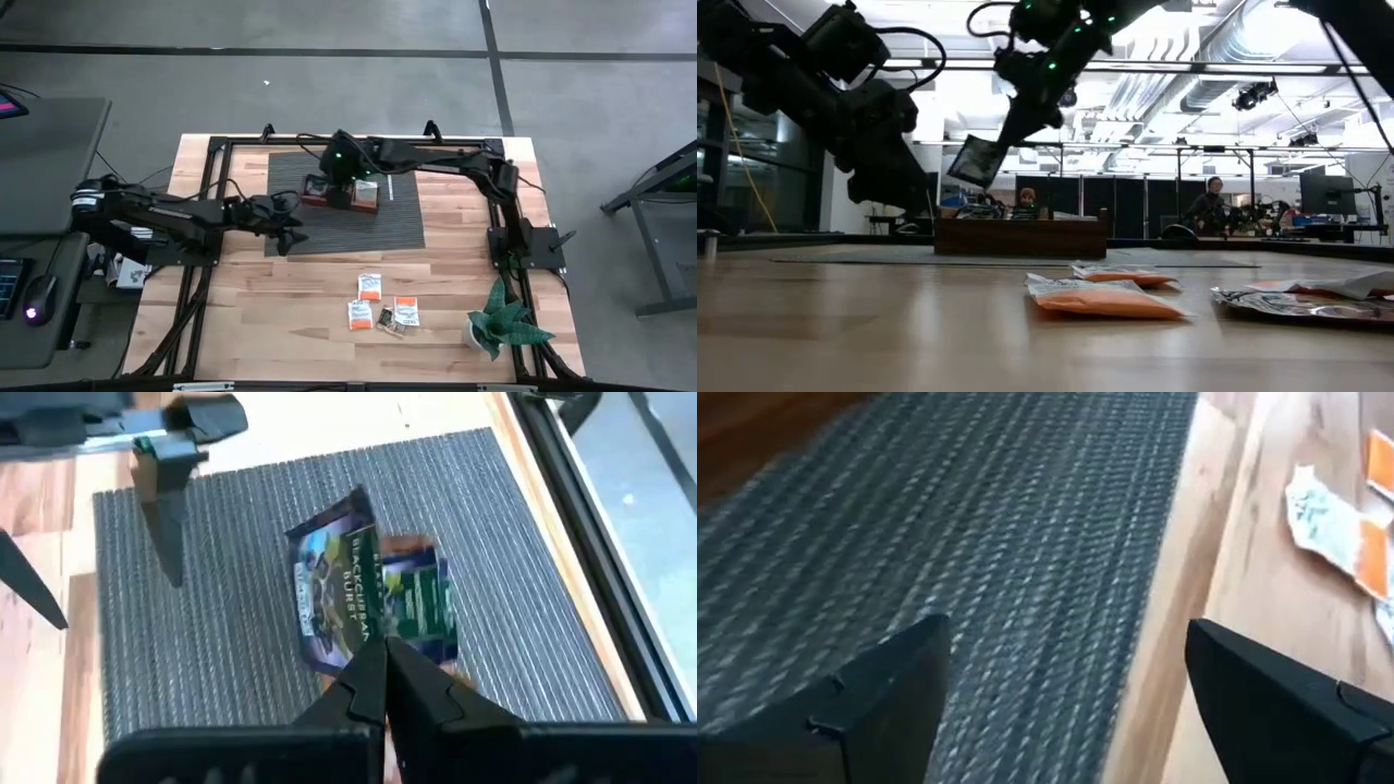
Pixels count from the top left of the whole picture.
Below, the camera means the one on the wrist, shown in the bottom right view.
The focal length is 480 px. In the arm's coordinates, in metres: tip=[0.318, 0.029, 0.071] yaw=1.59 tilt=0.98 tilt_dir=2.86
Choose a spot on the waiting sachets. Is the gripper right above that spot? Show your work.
Waiting sachets: at (1372, 559)
Spot straight below the gripper: (987, 713)
Gap right in the picture ≈ 0.232 m
Gap up in the picture ≈ 0.113 m
Picture right, in the arm's axes = (cos(yaw), sin(yaw)) = (cos(1.59), sin(1.59)) = (-0.019, 1.000)
Picture up, in the arm's axes = (-sin(yaw), cos(yaw)) = (-1.000, -0.019)
Move = gap right × picture right + gap up × picture up = 0.232 × (-0.019, 1.000) + 0.113 × (-1.000, -0.019) = (-0.117, 0.230) m
New position = tip + move = (0.318, 0.029) + (-0.117, 0.230) = (0.201, 0.259) m
Length of the move = √((-0.117)² + 0.230²) = 0.258 m
Lined up (within 0.02 m)? 0.258 ≥ 0.02, so no
